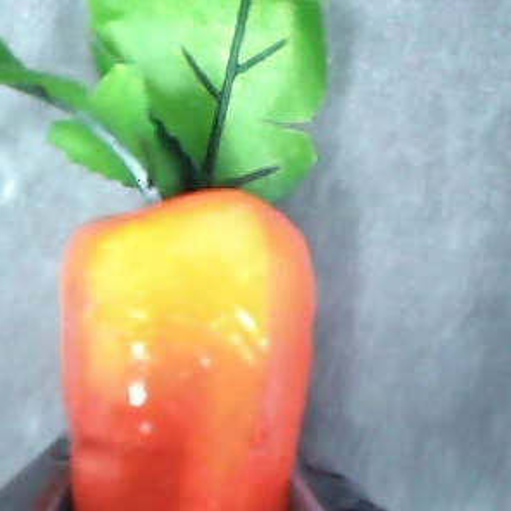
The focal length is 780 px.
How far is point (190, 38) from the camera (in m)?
0.13
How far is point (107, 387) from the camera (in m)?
0.10
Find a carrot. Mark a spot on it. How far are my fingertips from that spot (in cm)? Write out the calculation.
Where the fingertips would meet: at (178, 451), depth ≈ 13.4 cm
Carrot: at (187, 290), depth ≈ 9.6 cm
Ahead = object depth - fingertip depth = 9.6 - 13.4 = -3.8 cm
Right of the fingertips ≈ 0.1 cm
Down from the fingertips ≈ -2.7 cm
Straight-line distance = √(ahead² + right² + down²) = √((-3.8)² + 0.1² + (-2.7)²) = 4.7 cm
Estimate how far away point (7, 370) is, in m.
0.14
